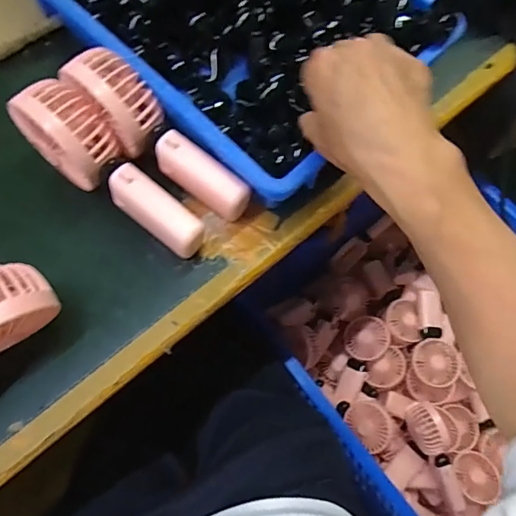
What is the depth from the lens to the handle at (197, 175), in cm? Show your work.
Edge pixels: (157, 142), (246, 209)
True size parallel to the image plane ≈ 9.1 cm
Apparent size = sqrt((246 - 157)^2 + (209 - 142)^2) = 111 px
Focal length ≈ 460 px
Depth = focal length * true size / apparent size = 460 * 9.1 / 111 = 37.7 cm
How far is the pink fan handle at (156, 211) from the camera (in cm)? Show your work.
Edge pixels: (110, 174), (200, 247)
True size parallel to the image plane ≈ 9.3 cm
Apparent size = sqrt((200 - 110)^2 + (247 - 174)^2) = 116 px
Depth = focal length * true size / apparent size = 460 * 9.3 / 116 = 36.9 cm
